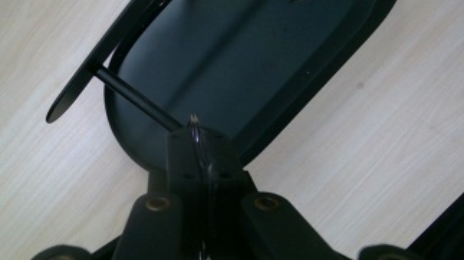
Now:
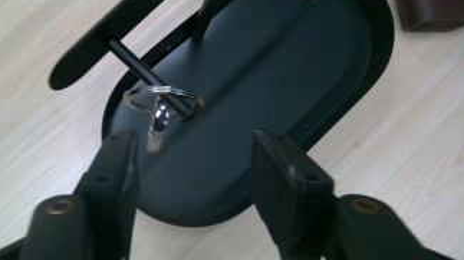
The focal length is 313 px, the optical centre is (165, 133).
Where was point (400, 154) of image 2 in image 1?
[404, 90]
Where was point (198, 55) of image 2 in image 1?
[194, 7]
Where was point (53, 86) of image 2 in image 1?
[53, 121]
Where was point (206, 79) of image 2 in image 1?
[204, 33]
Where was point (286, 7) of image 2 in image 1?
out of view
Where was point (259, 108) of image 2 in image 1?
[260, 58]
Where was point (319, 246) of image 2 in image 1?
on the gripper
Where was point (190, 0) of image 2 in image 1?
out of view
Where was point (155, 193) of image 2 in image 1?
[164, 152]
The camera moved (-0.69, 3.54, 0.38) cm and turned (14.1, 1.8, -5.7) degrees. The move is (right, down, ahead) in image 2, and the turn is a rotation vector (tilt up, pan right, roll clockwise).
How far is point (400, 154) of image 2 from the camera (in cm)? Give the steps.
In image 1: (404, 90)
Lens distortion: small
With the camera's turn undone = (404, 90) rotated by (-14.1, -1.8, 5.7) degrees = (389, 191)
Shift in y = 191 − 154 = 37 px
Pixels from centre = 191 − 133 = 58 px
Depth = (focal length × move down − pixels from centre × move ahead) / shift = (313 × 3.54 − 58 × 0.38) / 37 = (1108.02 − 22.04) / 37 = 1085.98 / 37 = 29.4 cm
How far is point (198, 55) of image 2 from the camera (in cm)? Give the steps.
In image 1: (194, 7)
Lens distortion: small
With the camera's turn undone = (194, 7) rotated by (-14.1, -1.8, 5.7) degrees = (190, 93)
Shift in y = 93 − 55 = 38 px
Pixels from centre = 93 − 133 = -40 px
Depth = (focal length × move down − pixels from centre × move ahead) / shift = (313 × 3.54 − (-40) × 0.38) / 38 = (1108.02 − (-15.2)) / 38 = 1123.22 / 38 = 29.6 cm
